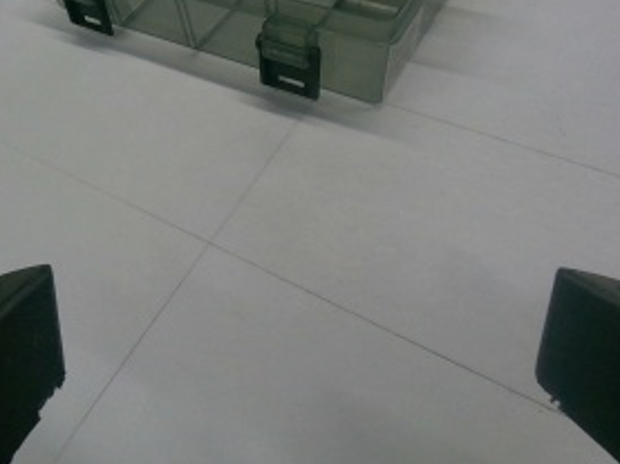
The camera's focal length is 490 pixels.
The black latch near <287, 41> width in millimeters?
=> 26mm.
How far does the black latch near <287, 41> lie from the point of view of this shot in millimeters?
=> 189mm.
